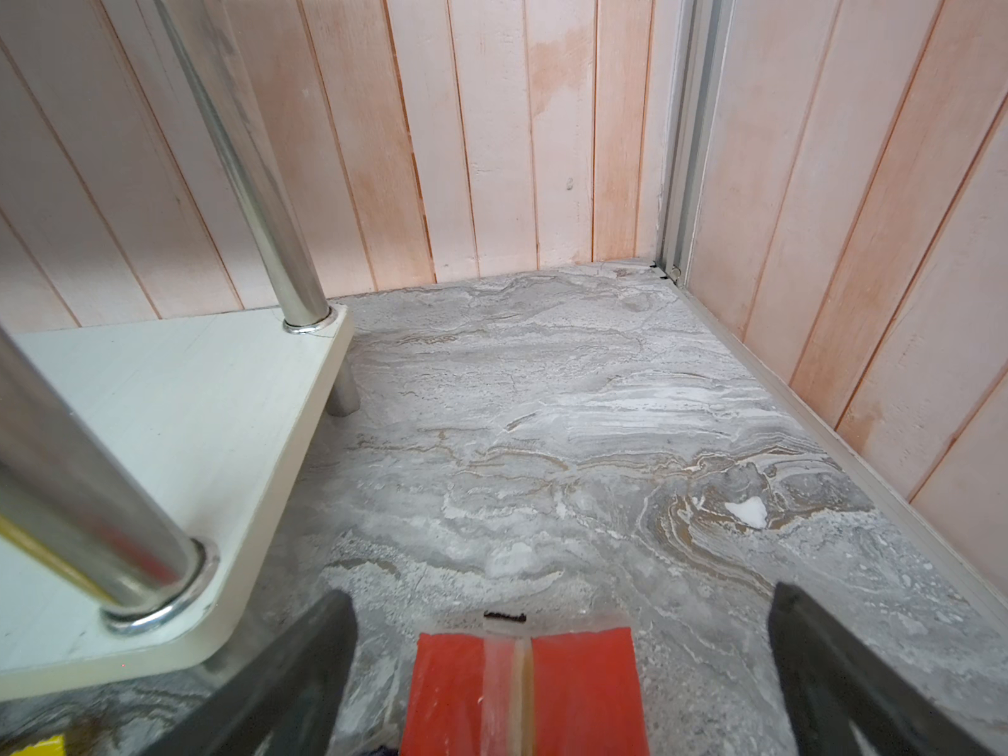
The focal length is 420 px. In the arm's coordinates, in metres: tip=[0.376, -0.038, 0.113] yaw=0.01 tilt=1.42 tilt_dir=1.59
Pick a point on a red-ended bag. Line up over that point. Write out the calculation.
Red-ended bag: at (525, 694)
Going straight down, the gripper lands at: (574, 749)
Gap right in the picture ≈ -0.018 m
Gap up in the picture ≈ 0.015 m
Picture right, in the arm's axes = (cos(yaw), sin(yaw)) = (cos(0.01), sin(0.01)) = (1.000, 0.010)
Picture up, in the arm's axes = (-sin(yaw), cos(yaw)) = (-0.010, 1.000)
Move = gap right · picture right + gap up · picture up = -0.018 · (1.000, 0.010) + 0.015 · (-0.010, 1.000) = (-0.018, 0.015) m
Target = tip + move = (0.376, -0.038) + (-0.018, 0.015) = (0.358, -0.023) m
Length of the move = √((-0.018)² + 0.015²) = 0.023 m
Lined up before the move (within 0.02 m)? 0.023 ≥ 0.02, so no
